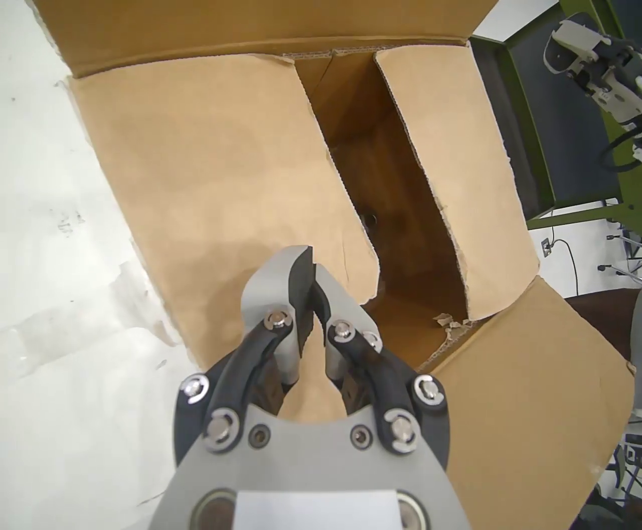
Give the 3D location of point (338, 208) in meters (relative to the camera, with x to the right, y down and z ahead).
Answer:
(0.016, -0.036, 0.145)

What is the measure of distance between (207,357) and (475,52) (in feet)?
3.89

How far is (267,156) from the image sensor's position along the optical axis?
5.12 inches

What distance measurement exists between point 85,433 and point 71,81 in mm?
303

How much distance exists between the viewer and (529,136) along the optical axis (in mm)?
847

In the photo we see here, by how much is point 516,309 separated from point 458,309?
0.169 ft

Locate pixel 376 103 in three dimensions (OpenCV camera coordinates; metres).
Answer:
(0.071, -0.181, 0.256)

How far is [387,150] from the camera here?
32.6 cm

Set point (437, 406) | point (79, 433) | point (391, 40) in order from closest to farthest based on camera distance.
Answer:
point (437, 406), point (391, 40), point (79, 433)

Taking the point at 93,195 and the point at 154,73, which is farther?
the point at 93,195

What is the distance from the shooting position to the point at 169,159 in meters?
0.11

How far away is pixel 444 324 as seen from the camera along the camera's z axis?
0.20 m

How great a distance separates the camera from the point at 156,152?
10.9 centimetres

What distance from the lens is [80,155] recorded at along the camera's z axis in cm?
22.3

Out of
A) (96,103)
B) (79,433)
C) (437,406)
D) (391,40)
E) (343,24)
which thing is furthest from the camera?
(79,433)

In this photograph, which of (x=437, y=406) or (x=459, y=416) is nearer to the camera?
(x=437, y=406)

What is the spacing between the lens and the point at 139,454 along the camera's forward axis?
236 millimetres

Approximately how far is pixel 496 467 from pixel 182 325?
7.73 inches

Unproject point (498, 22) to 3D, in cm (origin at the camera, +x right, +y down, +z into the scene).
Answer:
(138.8, -183.2, 155.5)

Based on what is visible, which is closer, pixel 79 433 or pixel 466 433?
pixel 466 433

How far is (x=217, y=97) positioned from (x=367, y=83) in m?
0.15

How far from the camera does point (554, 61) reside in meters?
0.68

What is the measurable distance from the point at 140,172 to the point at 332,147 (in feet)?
0.88
